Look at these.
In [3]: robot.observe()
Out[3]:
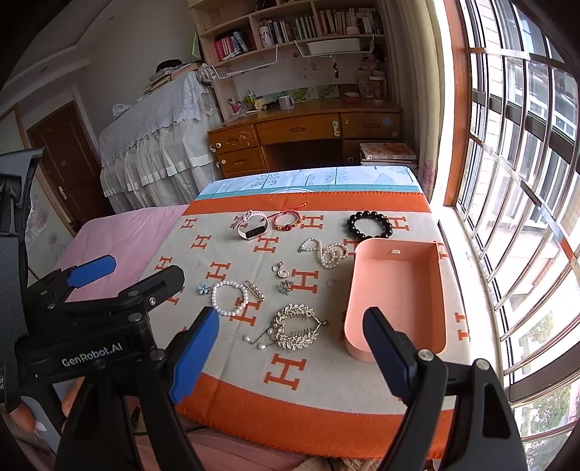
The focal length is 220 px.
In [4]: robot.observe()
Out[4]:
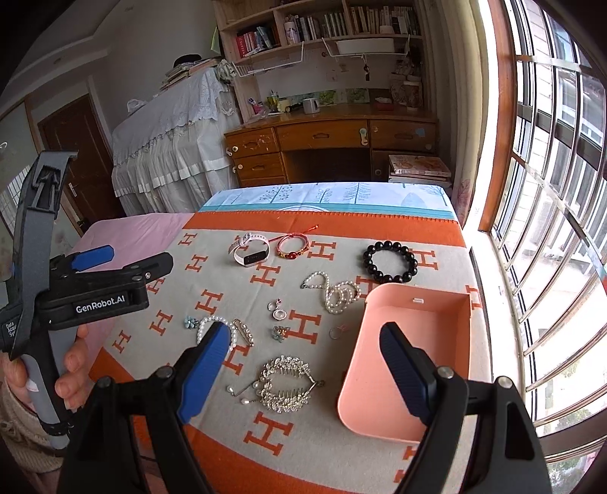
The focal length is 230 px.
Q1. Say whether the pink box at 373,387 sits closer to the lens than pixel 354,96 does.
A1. Yes

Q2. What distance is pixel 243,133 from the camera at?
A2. Approximately 115.4 cm

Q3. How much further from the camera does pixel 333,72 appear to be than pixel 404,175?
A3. Approximately 35.8 cm

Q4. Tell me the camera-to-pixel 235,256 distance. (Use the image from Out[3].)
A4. Approximately 43.4 cm

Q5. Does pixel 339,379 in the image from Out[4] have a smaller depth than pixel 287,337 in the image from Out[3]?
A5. Yes

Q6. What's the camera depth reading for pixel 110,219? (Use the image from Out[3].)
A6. Approximately 114.3 cm

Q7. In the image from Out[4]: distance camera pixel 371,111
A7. Approximately 99.7 cm

